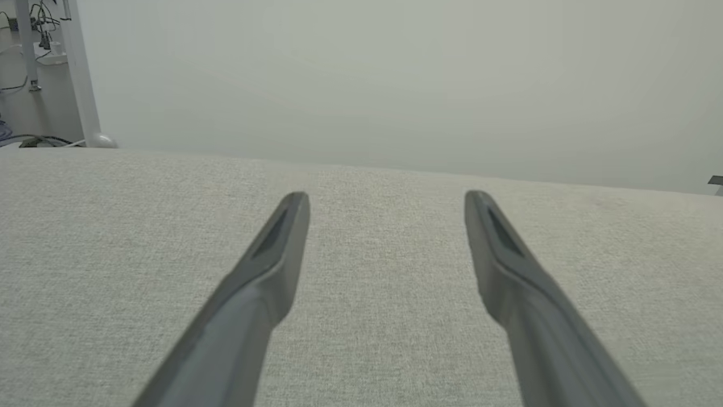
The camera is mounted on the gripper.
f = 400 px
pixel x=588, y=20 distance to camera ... 22.4 inches.
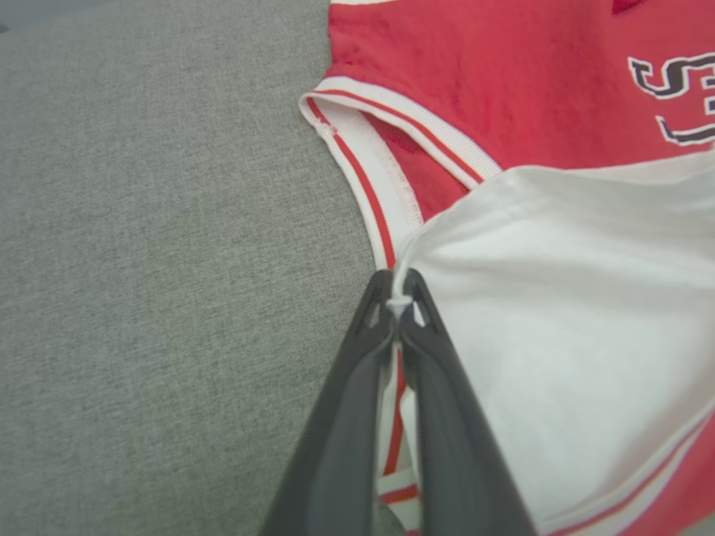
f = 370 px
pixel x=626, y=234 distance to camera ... 4.9 inches.
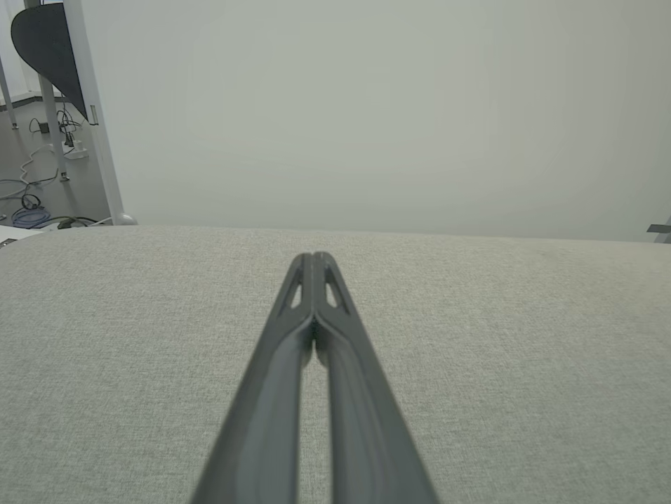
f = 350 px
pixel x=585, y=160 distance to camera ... 27.3 inches.
